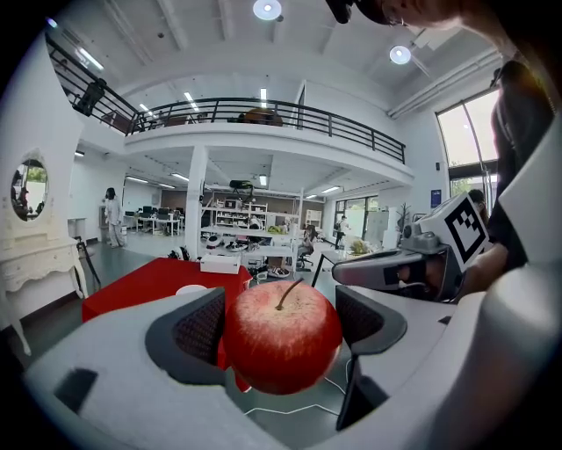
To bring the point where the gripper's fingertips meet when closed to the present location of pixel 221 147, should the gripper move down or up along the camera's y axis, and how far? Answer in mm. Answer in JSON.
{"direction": "up", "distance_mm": 1537}

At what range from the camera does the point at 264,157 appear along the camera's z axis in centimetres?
330.6

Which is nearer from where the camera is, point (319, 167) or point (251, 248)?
point (251, 248)

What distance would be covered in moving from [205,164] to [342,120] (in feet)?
11.113

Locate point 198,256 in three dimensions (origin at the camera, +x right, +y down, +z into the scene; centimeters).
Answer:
(-169.2, 67.2, 242.2)

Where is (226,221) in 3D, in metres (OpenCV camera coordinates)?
(-3.268, -0.143, 7.482)

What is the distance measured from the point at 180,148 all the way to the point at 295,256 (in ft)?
10.767

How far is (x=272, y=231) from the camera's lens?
9.151ft

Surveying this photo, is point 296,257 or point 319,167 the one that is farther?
point 319,167

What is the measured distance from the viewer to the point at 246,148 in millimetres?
2292

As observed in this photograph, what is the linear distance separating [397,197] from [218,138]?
5.125 meters

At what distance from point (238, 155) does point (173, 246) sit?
142.55 inches

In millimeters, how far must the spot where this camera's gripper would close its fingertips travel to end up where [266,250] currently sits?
2718

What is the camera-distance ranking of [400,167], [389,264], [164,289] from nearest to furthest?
[389,264]
[164,289]
[400,167]

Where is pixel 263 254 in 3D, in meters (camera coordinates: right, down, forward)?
(-0.343, 0.603, 2.522)

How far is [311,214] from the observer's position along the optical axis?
22.149 ft

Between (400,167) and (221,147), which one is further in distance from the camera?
(400,167)

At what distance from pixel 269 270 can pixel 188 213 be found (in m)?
1.872

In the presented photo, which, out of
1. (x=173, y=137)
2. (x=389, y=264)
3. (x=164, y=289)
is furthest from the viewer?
(x=173, y=137)

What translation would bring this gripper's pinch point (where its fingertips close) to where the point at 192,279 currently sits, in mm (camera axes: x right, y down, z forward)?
(-527, 273, 549)

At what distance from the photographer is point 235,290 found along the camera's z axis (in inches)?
24.88

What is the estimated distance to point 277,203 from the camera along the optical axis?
6.701 m

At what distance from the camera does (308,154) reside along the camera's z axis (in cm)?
240.4

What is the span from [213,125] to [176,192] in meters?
5.987

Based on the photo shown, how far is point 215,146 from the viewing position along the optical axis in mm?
2197

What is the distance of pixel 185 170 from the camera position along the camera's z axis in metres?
4.391

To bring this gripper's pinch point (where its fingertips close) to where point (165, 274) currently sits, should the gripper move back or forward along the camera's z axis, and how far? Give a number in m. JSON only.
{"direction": "forward", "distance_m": 0.513}
